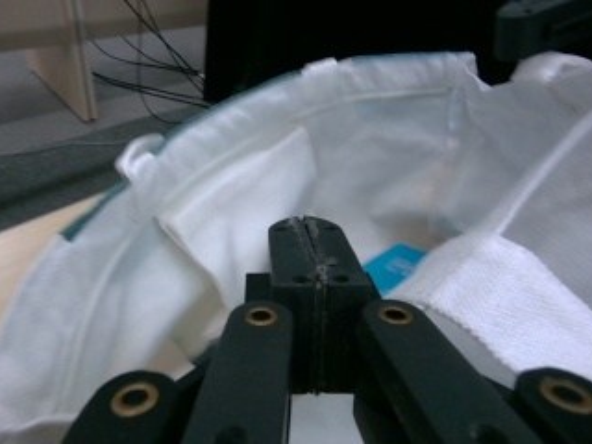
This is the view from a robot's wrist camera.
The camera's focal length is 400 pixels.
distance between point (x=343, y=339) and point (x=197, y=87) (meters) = 2.1
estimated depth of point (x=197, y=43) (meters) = 2.3
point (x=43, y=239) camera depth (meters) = 0.4
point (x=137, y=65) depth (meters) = 2.0
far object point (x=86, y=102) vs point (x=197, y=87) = point (x=197, y=87)
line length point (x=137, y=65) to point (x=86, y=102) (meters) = 0.5
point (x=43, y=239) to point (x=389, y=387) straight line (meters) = 0.4
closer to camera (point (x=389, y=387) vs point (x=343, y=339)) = point (x=389, y=387)
